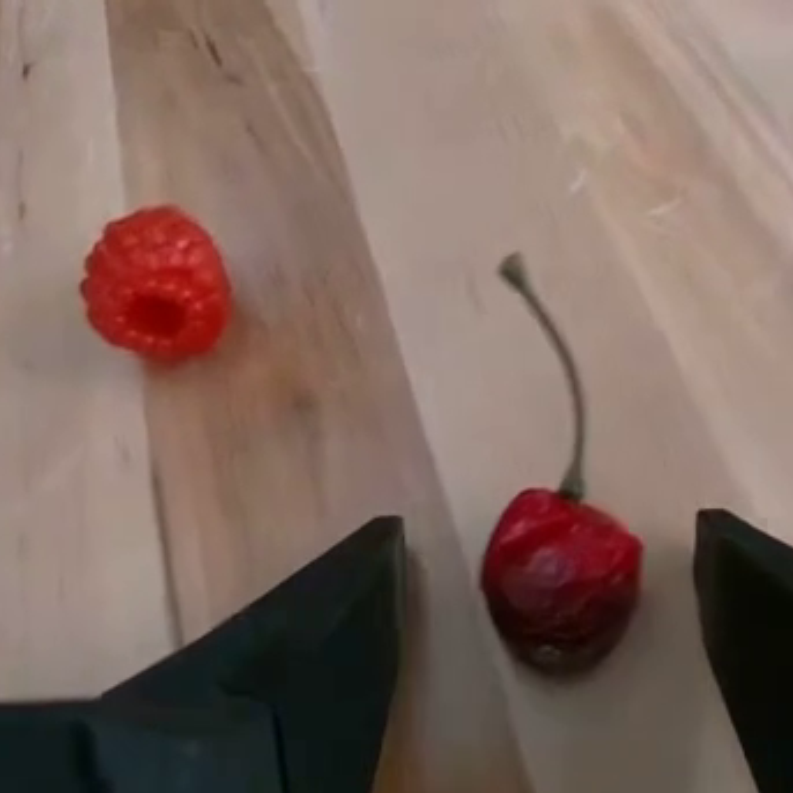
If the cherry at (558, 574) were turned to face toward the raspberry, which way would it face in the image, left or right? left
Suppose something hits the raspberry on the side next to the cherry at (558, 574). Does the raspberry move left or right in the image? left
